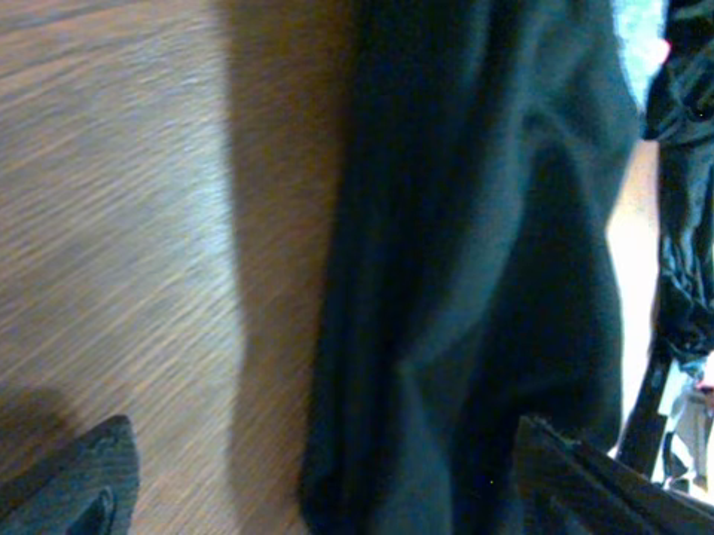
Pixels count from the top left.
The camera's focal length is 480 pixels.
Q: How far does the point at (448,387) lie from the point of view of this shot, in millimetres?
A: 138
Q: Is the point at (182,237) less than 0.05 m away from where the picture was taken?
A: no
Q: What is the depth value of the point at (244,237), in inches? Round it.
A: 5
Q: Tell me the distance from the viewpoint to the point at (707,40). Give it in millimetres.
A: 425
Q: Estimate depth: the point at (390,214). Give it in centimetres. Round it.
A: 14
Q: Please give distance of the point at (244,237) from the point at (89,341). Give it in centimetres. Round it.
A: 4
